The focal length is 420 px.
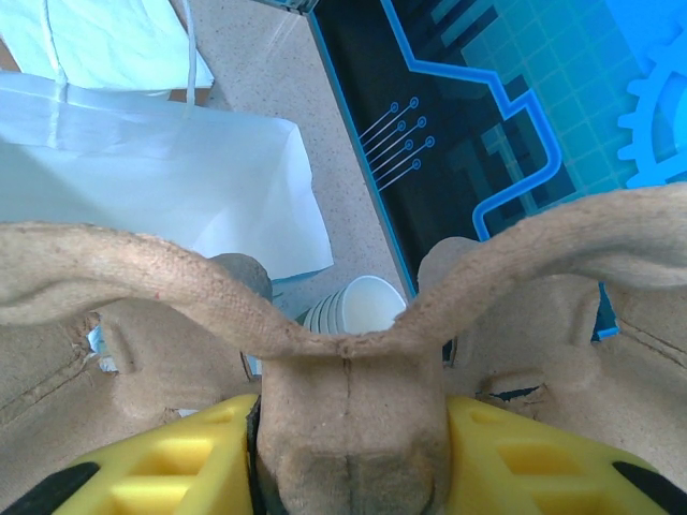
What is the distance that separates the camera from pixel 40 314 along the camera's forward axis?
0.070 metres

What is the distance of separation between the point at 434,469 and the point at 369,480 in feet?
0.037

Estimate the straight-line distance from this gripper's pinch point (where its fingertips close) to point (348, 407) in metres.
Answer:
0.031

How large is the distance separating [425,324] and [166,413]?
6.9cm

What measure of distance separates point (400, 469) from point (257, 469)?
27 millimetres

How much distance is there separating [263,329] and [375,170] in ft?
2.414

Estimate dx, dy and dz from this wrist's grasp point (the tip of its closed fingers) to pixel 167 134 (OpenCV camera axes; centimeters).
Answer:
(-11.5, -11.6, 17.6)

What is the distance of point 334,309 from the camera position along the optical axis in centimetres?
40.8

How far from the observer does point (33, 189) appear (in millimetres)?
274

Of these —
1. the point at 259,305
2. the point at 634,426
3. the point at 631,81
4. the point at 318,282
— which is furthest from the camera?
the point at 318,282

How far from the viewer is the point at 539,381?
0.306ft

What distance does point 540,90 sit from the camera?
54.2 centimetres

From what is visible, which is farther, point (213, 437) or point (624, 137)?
point (624, 137)

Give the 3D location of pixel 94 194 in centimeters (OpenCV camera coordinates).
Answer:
(-18.3, -4.9, 30.4)

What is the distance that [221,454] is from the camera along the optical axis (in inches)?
2.60

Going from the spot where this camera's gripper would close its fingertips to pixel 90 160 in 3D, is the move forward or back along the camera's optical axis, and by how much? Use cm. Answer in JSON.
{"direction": "forward", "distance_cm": 17.3}

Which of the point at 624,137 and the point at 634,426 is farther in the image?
the point at 624,137

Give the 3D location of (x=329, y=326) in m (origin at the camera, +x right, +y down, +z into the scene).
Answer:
(-0.016, 0.063, 0.408)

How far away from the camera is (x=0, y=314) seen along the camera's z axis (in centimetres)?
6.9

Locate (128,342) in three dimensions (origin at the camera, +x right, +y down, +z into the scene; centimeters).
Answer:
(-4.7, 1.8, 9.1)

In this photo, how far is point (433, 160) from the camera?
67.8 centimetres

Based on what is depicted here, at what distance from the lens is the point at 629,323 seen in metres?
0.089

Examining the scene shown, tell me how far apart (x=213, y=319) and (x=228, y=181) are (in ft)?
0.929

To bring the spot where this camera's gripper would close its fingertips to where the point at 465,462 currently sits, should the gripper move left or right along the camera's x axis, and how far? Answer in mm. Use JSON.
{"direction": "right", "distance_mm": 18}

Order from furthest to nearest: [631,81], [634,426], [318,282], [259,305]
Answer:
[318,282]
[631,81]
[634,426]
[259,305]

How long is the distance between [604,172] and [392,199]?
34.0 centimetres

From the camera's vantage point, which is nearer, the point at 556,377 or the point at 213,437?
the point at 213,437
